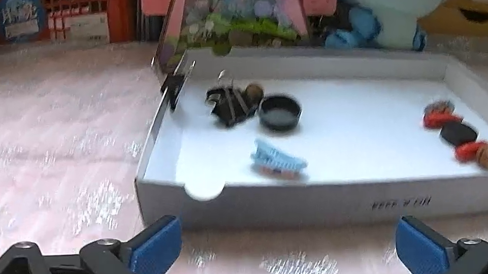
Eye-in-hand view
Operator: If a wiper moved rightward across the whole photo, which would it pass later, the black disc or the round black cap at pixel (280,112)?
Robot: The black disc.
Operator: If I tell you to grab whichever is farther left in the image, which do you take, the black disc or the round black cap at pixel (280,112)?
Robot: The round black cap.
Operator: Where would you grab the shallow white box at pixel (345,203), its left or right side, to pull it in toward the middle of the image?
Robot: Left.
